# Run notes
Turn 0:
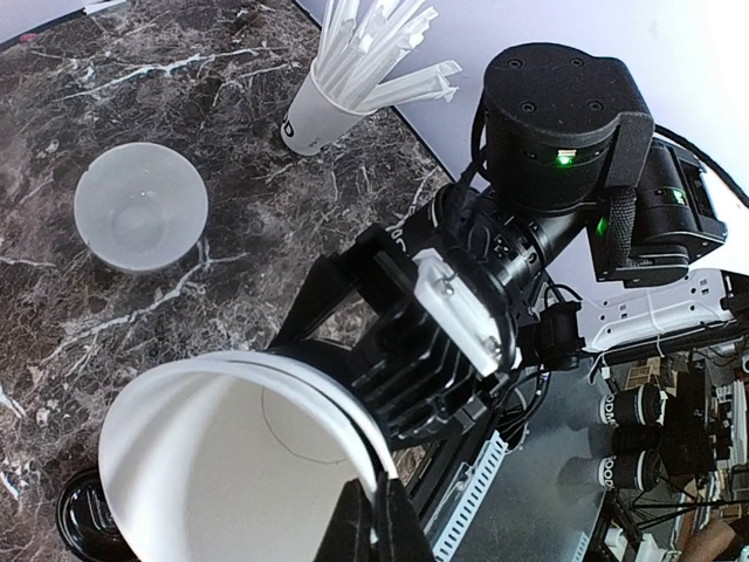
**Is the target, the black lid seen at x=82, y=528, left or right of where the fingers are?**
left

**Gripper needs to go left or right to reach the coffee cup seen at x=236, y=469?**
left

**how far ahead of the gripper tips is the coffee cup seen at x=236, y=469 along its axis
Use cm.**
2.3 cm

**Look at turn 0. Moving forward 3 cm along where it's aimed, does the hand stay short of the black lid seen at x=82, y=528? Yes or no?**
yes

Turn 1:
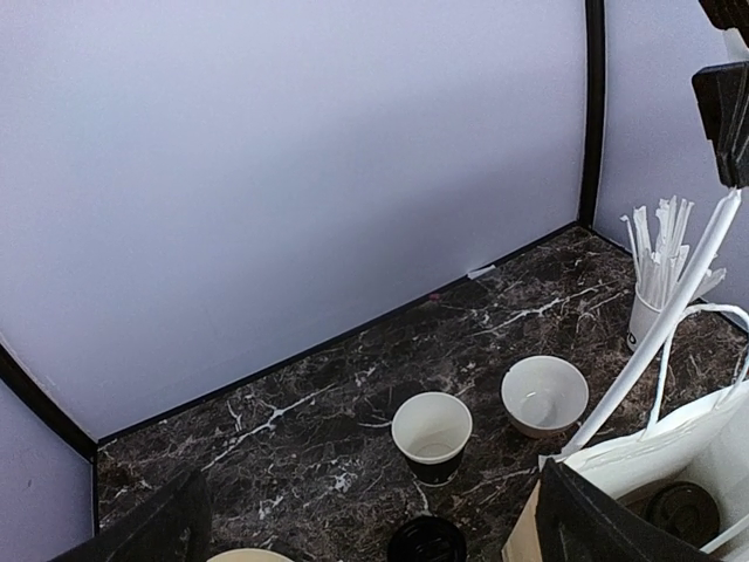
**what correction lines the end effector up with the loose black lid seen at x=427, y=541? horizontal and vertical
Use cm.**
right by 6.9 cm, down by 34.5 cm

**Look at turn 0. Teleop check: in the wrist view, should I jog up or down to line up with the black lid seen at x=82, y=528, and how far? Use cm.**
down by 18.0 cm

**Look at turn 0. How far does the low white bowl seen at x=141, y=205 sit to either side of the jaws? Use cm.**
left by 21.4 cm

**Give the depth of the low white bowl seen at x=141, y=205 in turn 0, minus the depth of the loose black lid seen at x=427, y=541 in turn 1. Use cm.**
-5.9 cm

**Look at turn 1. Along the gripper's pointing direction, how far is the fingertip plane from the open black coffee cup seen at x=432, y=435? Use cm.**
26.9 cm

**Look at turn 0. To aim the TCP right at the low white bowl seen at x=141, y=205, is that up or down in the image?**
up

